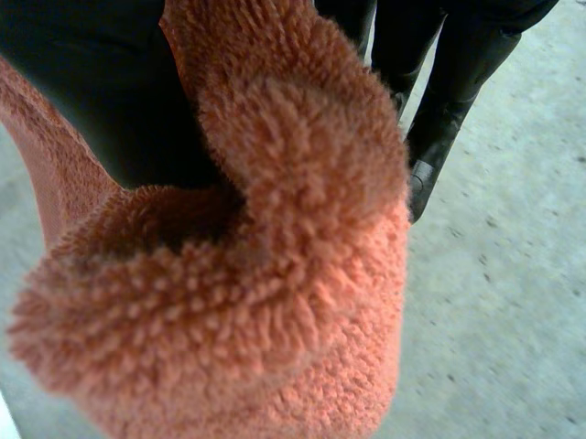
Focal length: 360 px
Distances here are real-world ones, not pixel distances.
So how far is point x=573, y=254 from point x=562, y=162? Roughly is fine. 6 inches
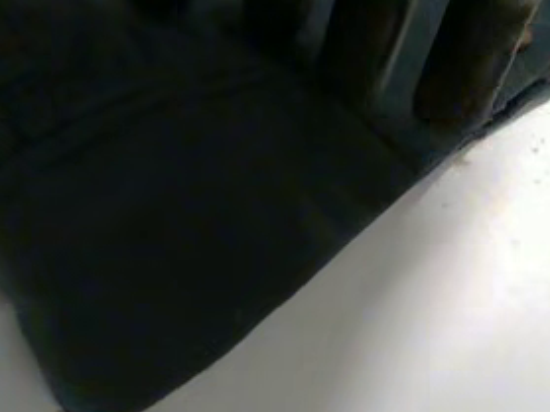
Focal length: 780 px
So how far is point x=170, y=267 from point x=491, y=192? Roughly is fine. 4 inches
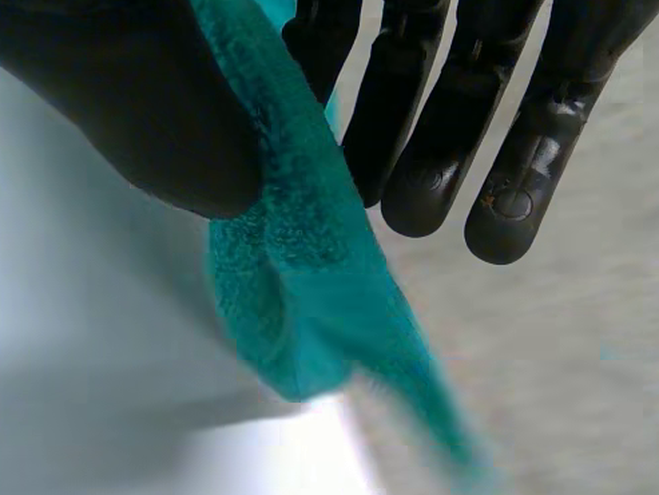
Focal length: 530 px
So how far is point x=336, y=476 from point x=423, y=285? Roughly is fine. 9 inches
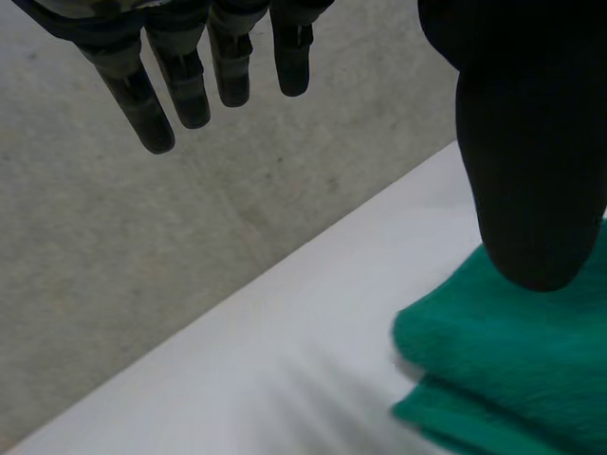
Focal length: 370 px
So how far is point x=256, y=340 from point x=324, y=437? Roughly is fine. 8 inches
